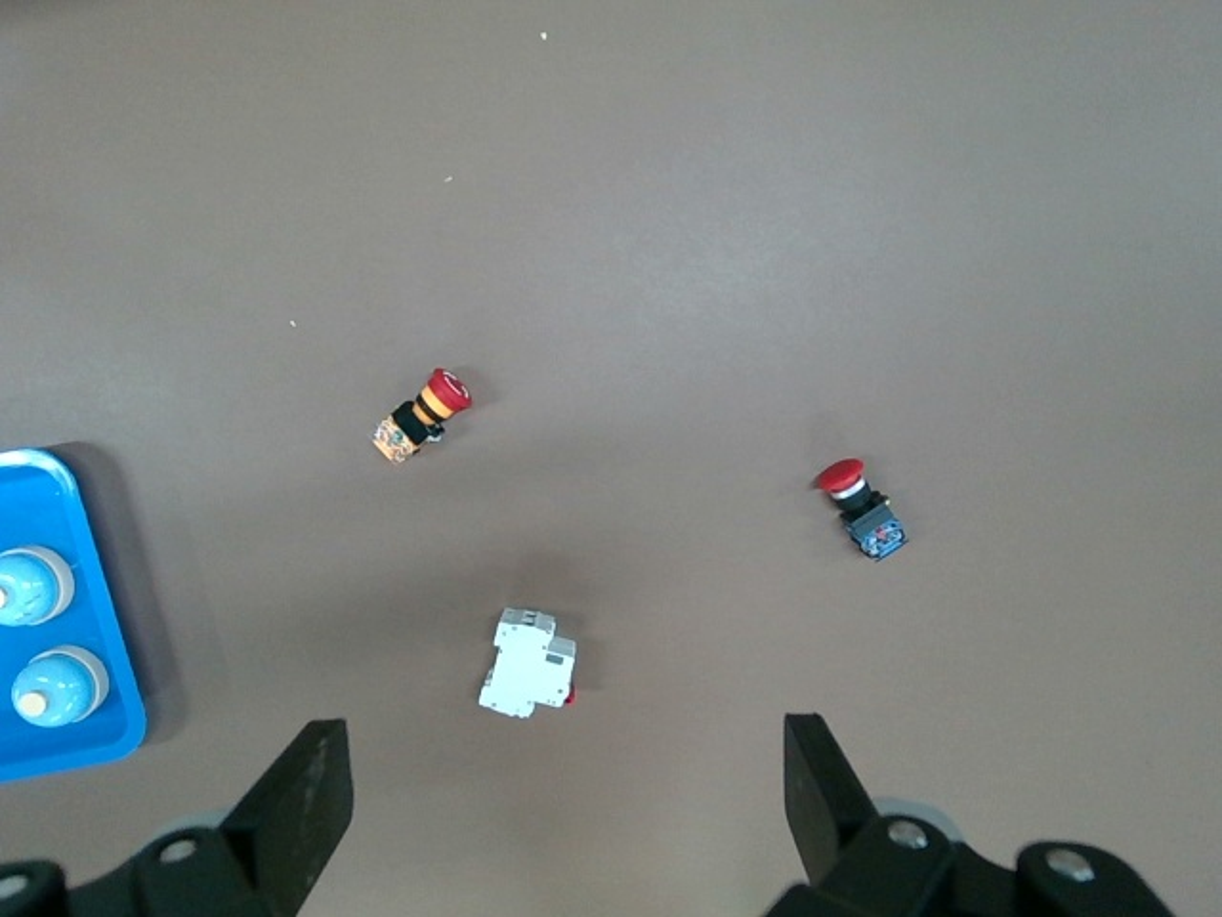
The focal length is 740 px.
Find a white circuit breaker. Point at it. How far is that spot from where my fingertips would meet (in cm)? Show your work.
Where the fingertips would meet: at (566, 730), depth ≈ 16.4 cm
White circuit breaker: at (531, 669), depth ≈ 58.6 cm
Ahead = object depth - fingertip depth = 58.6 - 16.4 = 42.2 cm
Right of the fingertips ≈ -5.6 cm
Down from the fingertips ≈ 10.5 cm
Distance = √(ahead² + right² + down²) = √(42.2² + (-5.6)² + 10.5²) = 43.8 cm
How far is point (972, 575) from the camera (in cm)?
61.3
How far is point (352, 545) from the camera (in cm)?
60.9
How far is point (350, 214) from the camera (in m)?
0.57
